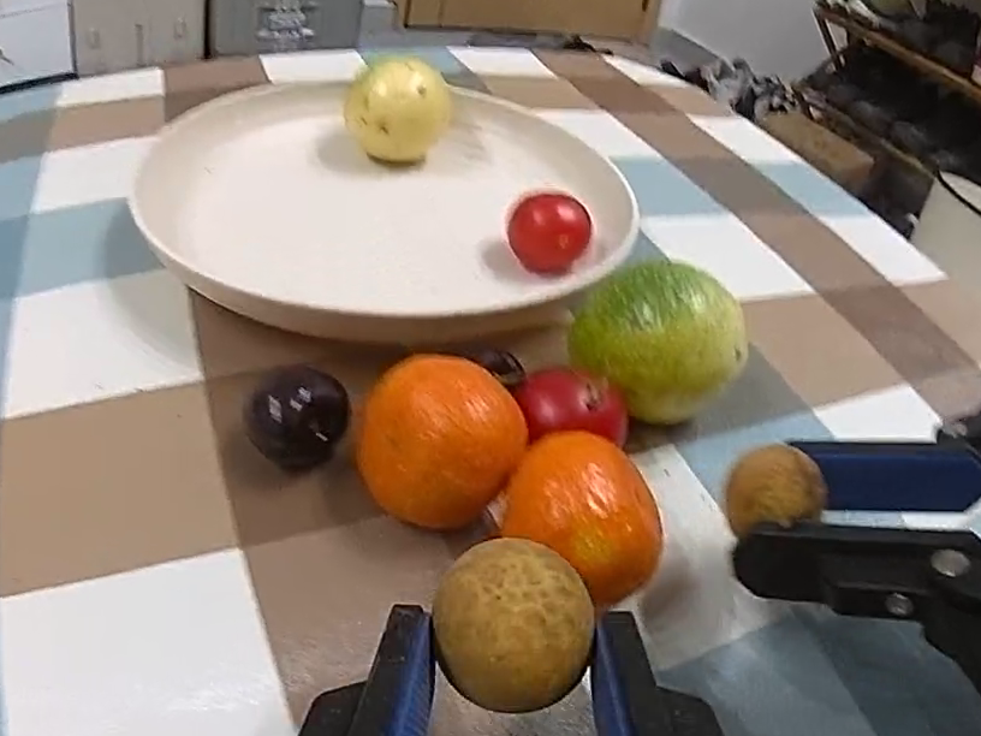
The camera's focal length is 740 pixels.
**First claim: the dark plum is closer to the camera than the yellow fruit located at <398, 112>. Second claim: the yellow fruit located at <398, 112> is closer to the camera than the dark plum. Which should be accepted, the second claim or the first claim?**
The first claim.

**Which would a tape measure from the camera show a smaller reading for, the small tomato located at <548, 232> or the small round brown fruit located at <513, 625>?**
The small round brown fruit.

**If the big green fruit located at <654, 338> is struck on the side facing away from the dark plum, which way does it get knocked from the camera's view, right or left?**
Left.

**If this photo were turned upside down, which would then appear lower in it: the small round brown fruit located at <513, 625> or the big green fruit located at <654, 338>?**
The big green fruit.

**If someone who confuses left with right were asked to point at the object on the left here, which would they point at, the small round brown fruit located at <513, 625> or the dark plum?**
The small round brown fruit.

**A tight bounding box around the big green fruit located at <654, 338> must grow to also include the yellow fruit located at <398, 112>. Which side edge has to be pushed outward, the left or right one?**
Left.

